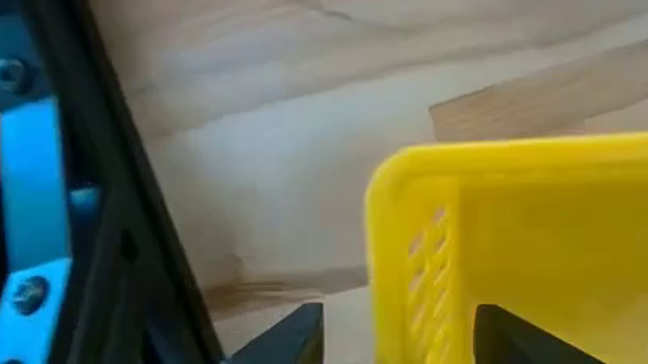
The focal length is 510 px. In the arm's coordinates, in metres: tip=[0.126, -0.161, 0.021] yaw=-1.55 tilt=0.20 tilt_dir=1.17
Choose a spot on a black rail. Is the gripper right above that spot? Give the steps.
Black rail: pixel (90, 221)
Going straight down, the gripper lands at: (409, 328)
Error right in the picture ≈ -0.081 m
Error up in the picture ≈ 0.020 m
Picture right, in the arm's axes = (cos(yaw), sin(yaw)) = (cos(-1.55), sin(-1.55)) = (0.021, -1.000)
Picture up, in the arm's axes = (-sin(yaw), cos(yaw)) = (1.000, 0.021)
Move = error right × picture right + error up × picture up = -0.081 × (0.021, -1.000) + 0.020 × (1.000, 0.021) = (0.018, 0.081) m
Goal = tip + move = (0.126, -0.161) + (0.018, 0.081) = (0.144, -0.080) m
Distance to move = √(0.018² + 0.081²) = 0.083 m
Lined up (within 0.02 m)? 0.083 ≥ 0.02, so no
